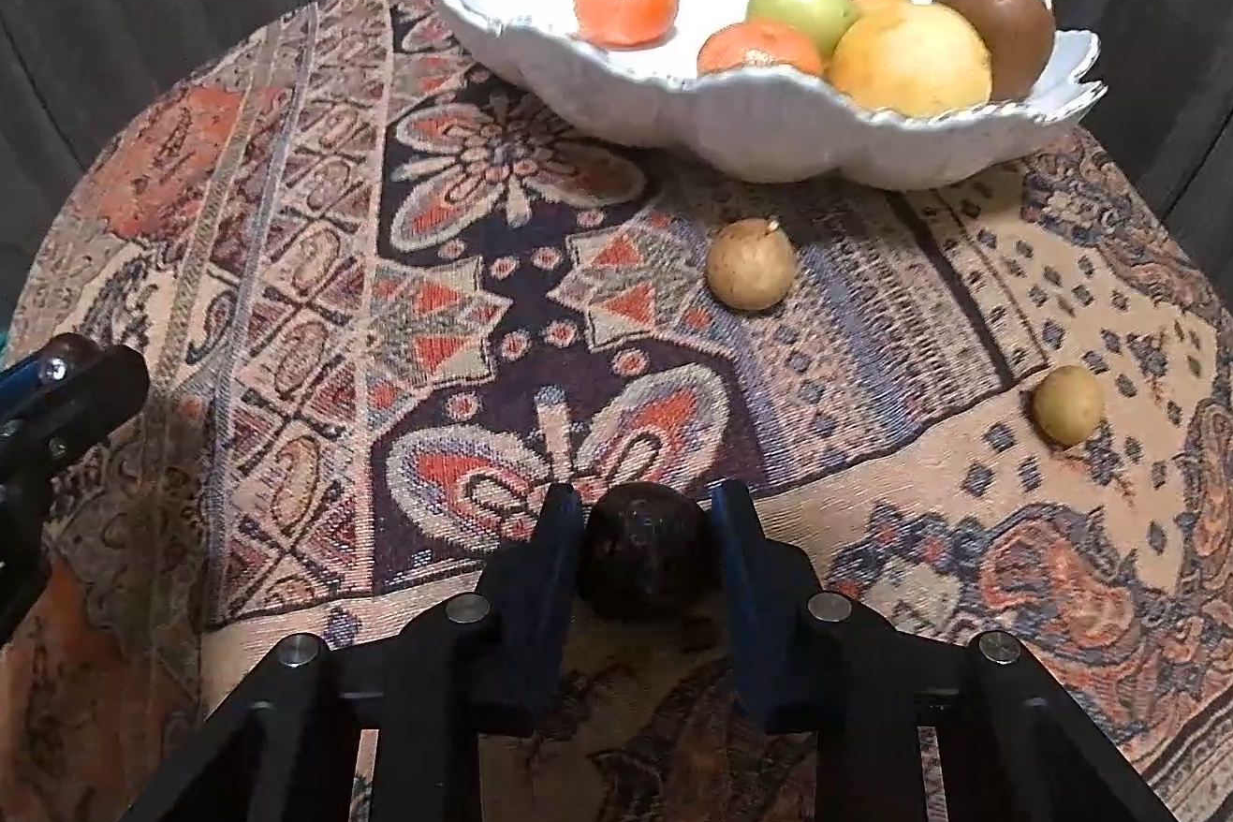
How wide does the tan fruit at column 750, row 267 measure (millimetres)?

26 millimetres

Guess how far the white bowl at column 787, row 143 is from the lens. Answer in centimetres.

13.8 centimetres

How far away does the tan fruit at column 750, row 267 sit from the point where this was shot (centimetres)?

15.1 centimetres

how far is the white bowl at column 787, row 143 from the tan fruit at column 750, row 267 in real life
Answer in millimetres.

34 millimetres

